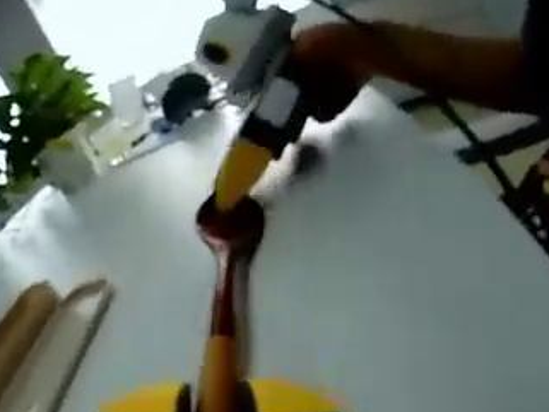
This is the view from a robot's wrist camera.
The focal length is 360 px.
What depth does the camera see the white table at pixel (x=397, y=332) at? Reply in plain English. 115mm from the camera.
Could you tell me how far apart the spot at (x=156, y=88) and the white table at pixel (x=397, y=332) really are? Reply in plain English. Looks like 2423mm.
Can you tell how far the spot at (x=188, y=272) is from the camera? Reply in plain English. 210mm.
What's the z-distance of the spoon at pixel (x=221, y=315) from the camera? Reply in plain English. The spoon at pixel (x=221, y=315) sits about 150mm away.
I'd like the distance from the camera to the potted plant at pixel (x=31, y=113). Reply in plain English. It's 709mm away.
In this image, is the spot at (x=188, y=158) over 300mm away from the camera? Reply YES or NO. YES.
